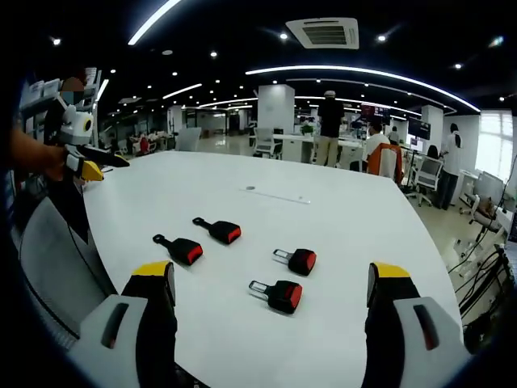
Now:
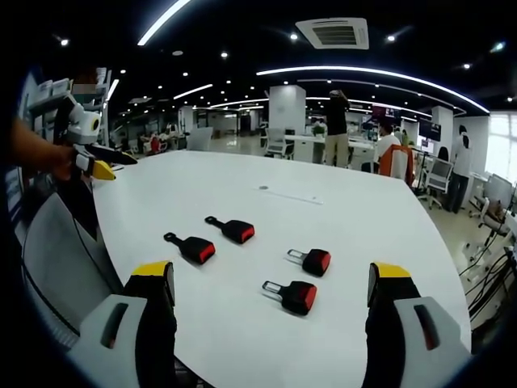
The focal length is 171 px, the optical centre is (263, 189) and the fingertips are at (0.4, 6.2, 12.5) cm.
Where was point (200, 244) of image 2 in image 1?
[188, 245]
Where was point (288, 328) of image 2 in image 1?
[277, 328]
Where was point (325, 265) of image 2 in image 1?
[311, 264]
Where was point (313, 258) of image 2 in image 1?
[299, 257]
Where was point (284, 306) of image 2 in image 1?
[271, 305]
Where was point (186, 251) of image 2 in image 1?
[174, 253]
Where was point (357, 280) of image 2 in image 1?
[344, 279]
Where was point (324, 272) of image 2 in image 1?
[309, 271]
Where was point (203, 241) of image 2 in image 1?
[190, 242]
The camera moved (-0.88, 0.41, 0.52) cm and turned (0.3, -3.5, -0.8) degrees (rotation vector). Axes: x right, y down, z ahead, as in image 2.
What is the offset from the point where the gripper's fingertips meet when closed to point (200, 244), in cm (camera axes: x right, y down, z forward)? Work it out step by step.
Match in image 1: (188, 245)
Lens distortion: too large to triangulate
Estimated depth: about 32.8 cm
Right of the camera: about -13.1 cm
Down from the camera: about 11.5 cm
Offset = (right, down, depth) - fingertips = (-13.1, 11.5, 32.8) - (0.4, 6.2, 12.5) = (-13.5, 5.3, 20.3) cm
Between the fingers? no
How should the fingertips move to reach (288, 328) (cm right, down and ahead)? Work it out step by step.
Match in image 1: (277, 328)
Lens distortion: too large to triangulate
Estimated depth: about 18.8 cm
Right of the camera: about 3.7 cm
Down from the camera: about 20.5 cm
Offset = (right, down, depth) - fingertips = (3.7, 20.5, 18.8) - (0.4, 6.2, 12.5) = (3.3, 14.3, 6.3) cm
Between the fingers? no
